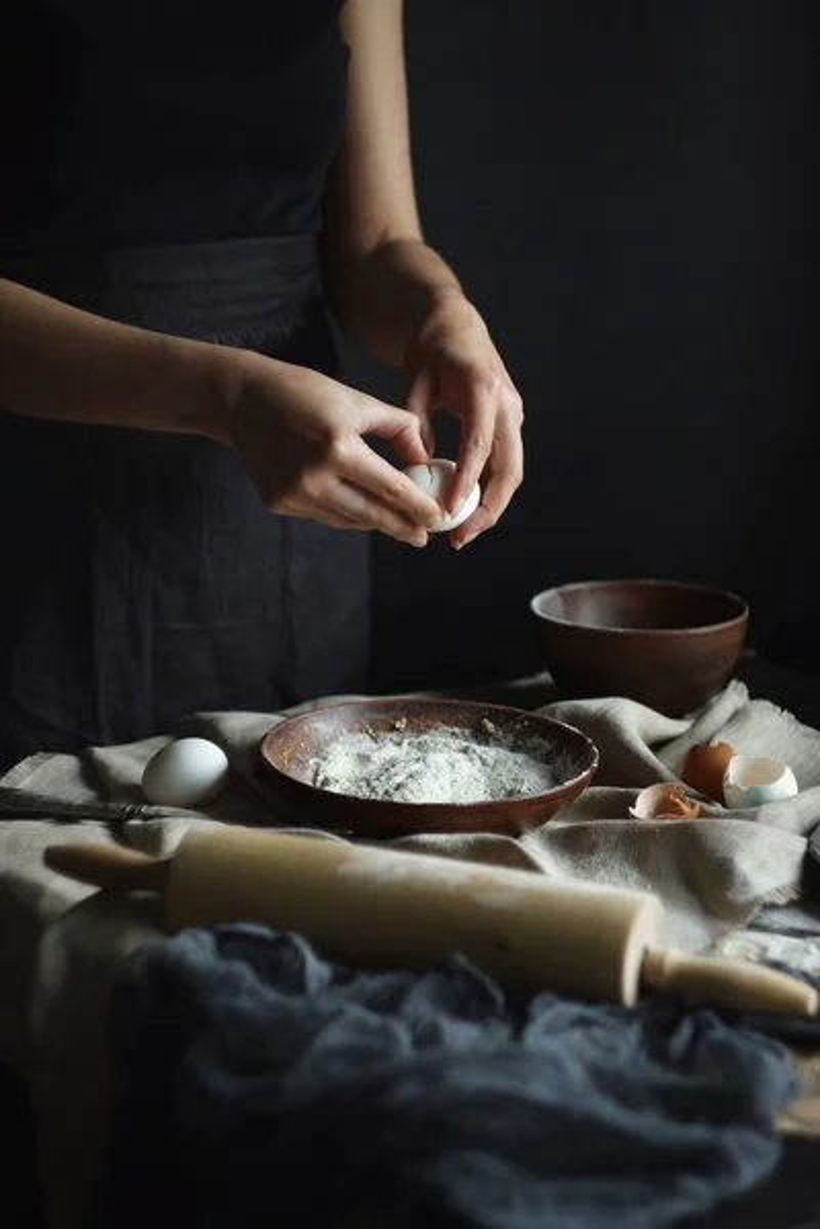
the brown clay bowl located at (x=421, y=816) camera distance ... 1.32 metres
the white egg located at (x=185, y=773) grip opening ... 0.04 metres
range the brown clay bowl located at (x=421, y=816) to the white egg located at (x=185, y=773) ... 0.18 metres
the brown clay bowl located at (x=421, y=816) estimated length ... 0.21 metres
